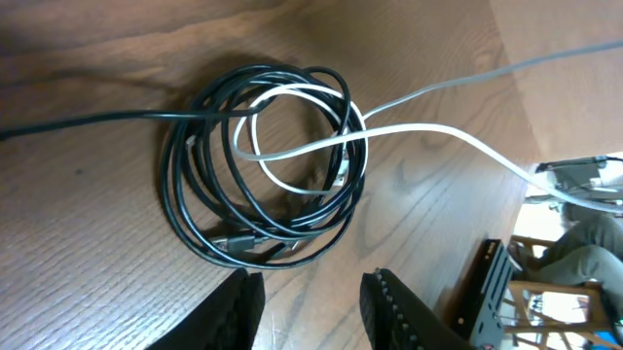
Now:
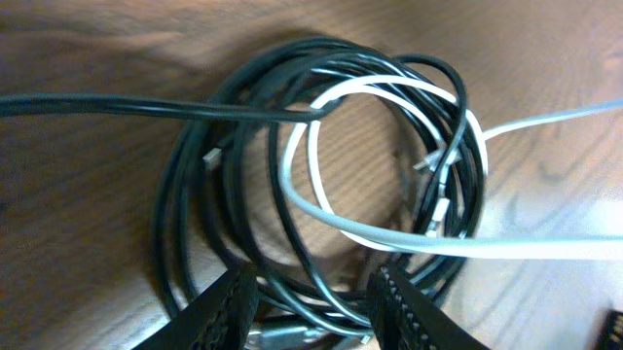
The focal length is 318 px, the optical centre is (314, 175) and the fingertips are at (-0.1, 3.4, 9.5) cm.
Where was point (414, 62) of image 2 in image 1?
[318, 72]
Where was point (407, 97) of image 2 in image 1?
[314, 95]
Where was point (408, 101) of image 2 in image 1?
[315, 98]
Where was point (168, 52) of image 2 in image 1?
[158, 80]
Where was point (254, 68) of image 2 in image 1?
[211, 86]
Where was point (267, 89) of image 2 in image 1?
[221, 98]
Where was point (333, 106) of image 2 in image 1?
[265, 104]
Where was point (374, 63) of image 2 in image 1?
[288, 76]
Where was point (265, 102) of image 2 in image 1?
[219, 107]
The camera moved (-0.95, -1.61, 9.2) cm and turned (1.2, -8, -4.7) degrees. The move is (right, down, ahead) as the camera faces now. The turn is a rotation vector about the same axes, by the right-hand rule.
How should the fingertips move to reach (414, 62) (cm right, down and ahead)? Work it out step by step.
In image 1: (318, 72)
Lens distortion: small
Without the rotation = (318, 72) rotated by (-1.2, 8, 4.7) degrees = (371, 80)
Shift in x = 371 - 414 = -43 px
Pixels from centre = 371 - 314 = 57 px
Depth = (focal length × move right - pixels from centre × move ahead) / shift = (318 × (-0.95) - 57 × 9.2) / (-43) = (-302.1 - 524.4) / (-43) = -826.5 / (-43) = 19.2 cm
Right of the camera = (x - centre x) × depth / focal length = (414 - 314) × 19.2 / 318 = 6.0 cm
Down from the camera = (y - centre y) × depth / focal length = (62 - 175) × 19.2 / 318 = -6.8 cm
Offset = (right, down, depth) - fingertips = (6.0, -6.8, 19.2) - (-0.1, 3.4, 9.5) = (6.1, -10.2, 9.7) cm
Would the fingertips close on that exact spot? no
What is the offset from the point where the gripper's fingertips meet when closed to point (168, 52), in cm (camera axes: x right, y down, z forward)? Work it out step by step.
In image 1: (158, 80)
Lens distortion: small
Without the rotation = (158, 80) rotated by (-1.2, 8, 4.7) degrees = (218, 82)
Shift in x = 218 - 168 = 50 px
Pixels from centre = 218 - 314 = -96 px
Depth = (focal length × move right - pixels from centre × move ahead) / shift = (318 × (-0.95) - (-96) × 9.2) / 50 = (-302.1 - (-883.2)) / 50 = 581.1 / 50 = 11.6 cm
Right of the camera = (x - centre x) × depth / focal length = (168 - 314) × 11.6 / 318 = -5.3 cm
Down from the camera = (y - centre y) × depth / focal length = (52 - 175) × 11.6 / 318 = -4.5 cm
Offset = (right, down, depth) - fingertips = (-5.3, -4.5, 11.6) - (-0.1, 3.4, 9.5) = (-5.2, -7.9, 2.1) cm
Would the fingertips close on that exact spot? no
